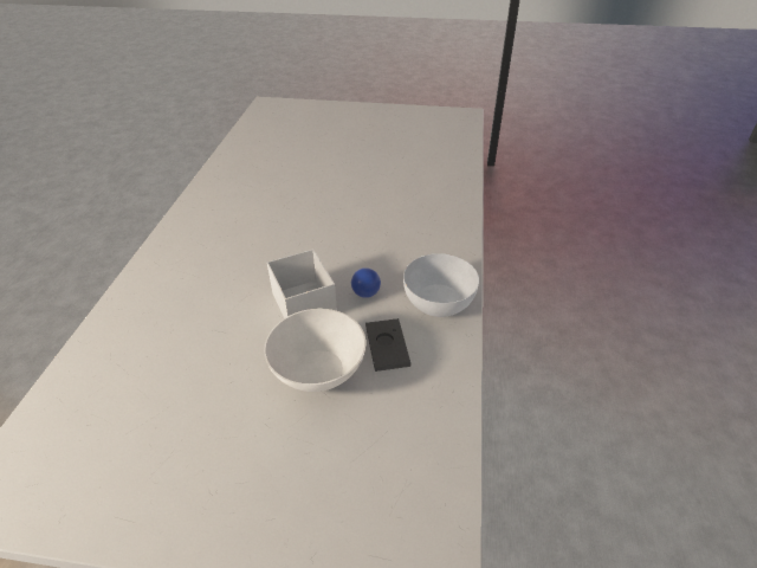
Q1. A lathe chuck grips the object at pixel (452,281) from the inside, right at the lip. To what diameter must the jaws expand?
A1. 135 mm

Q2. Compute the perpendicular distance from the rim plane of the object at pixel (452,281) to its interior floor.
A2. 57 mm

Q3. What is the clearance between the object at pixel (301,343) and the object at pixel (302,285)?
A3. 28 mm

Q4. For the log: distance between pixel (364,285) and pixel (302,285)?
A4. 139 mm

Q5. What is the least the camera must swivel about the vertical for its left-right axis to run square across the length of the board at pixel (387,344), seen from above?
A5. 9°

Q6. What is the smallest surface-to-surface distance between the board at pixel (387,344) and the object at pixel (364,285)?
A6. 60 mm

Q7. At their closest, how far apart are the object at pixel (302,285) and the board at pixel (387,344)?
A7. 60 mm

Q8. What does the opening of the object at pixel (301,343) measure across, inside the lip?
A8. 156 mm

